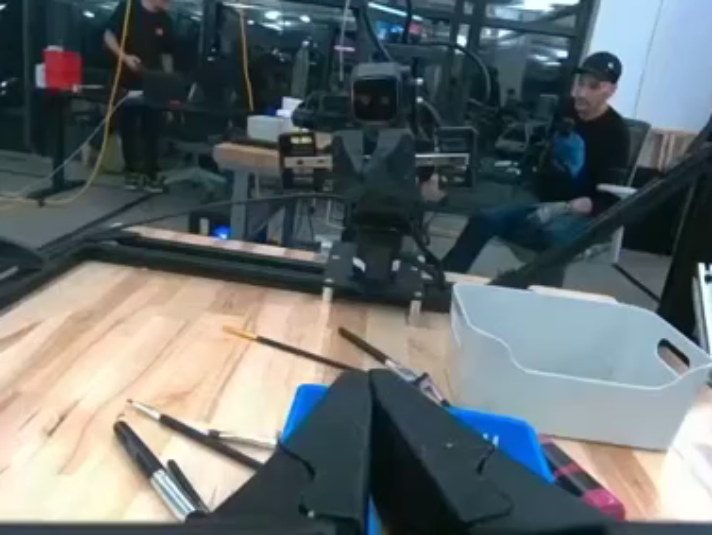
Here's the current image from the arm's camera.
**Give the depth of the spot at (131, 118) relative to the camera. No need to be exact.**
4.1 metres

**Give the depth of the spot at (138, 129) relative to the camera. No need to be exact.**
4.1 metres

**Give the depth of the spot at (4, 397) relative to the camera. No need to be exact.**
0.4 metres

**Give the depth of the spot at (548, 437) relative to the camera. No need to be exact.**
0.5 metres

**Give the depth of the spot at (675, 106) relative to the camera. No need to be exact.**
3.8 metres

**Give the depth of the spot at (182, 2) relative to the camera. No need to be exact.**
4.1 metres

